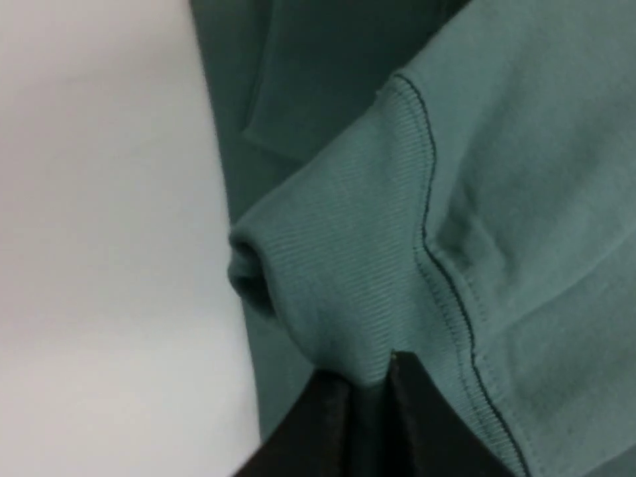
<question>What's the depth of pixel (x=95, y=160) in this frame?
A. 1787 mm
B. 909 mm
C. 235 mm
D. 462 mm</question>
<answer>C. 235 mm</answer>
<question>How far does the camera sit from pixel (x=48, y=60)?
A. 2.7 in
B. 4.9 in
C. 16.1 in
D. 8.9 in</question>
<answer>D. 8.9 in</answer>
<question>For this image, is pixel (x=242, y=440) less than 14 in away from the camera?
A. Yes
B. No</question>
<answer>A. Yes</answer>
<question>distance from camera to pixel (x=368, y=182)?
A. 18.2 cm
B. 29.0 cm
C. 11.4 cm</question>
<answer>C. 11.4 cm</answer>
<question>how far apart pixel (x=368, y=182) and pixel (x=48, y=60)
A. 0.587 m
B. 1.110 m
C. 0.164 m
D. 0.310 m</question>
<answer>C. 0.164 m</answer>
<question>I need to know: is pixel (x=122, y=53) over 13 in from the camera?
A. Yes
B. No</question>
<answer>B. No</answer>
